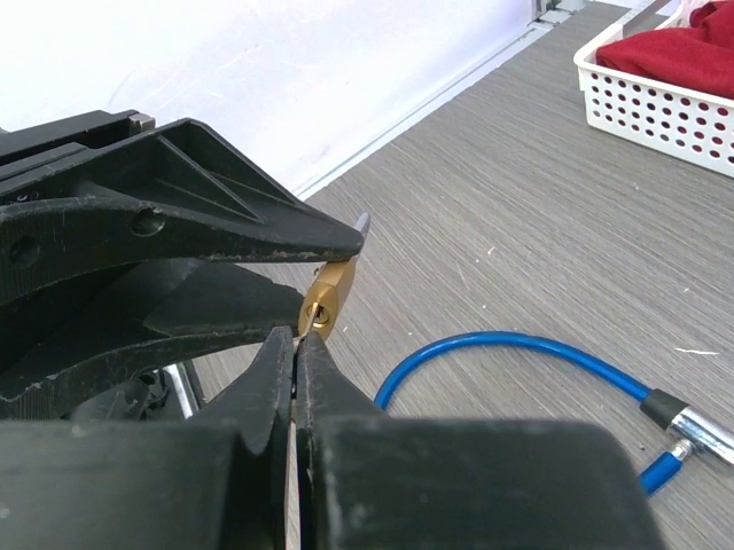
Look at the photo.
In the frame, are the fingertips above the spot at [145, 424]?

Yes.

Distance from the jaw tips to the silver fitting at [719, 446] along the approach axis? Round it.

Close to 0.04 metres.

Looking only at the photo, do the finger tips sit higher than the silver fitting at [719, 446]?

Yes.

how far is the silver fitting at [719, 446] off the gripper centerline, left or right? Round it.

Probably 0.27 metres right.

